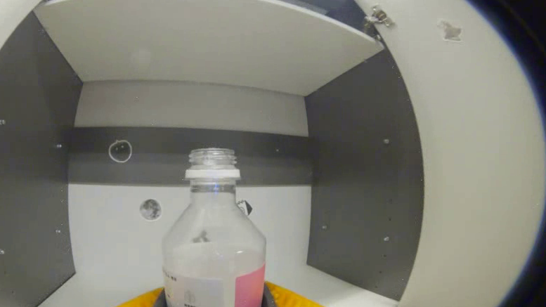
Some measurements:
Input: Give me the range from the camera to the point at [373, 252]. (Unit: centimetres) Digits only.
Output: 31.5
Input: Tell me how far into the scene the point at [88, 301] sits, measured from the camera. (Unit: centimetres) Digits only.
Output: 17.9
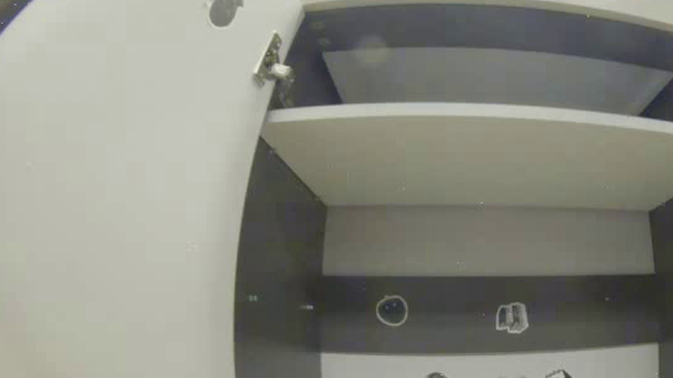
Input: Give me the range from the camera to the point at [159, 336]. (Unit: centimetres) Digits only.
Output: 21.2
Input: Tell me how far into the scene the point at [547, 137] sits, measured from the camera. (Unit: centimetres) Digits only.
Output: 34.6
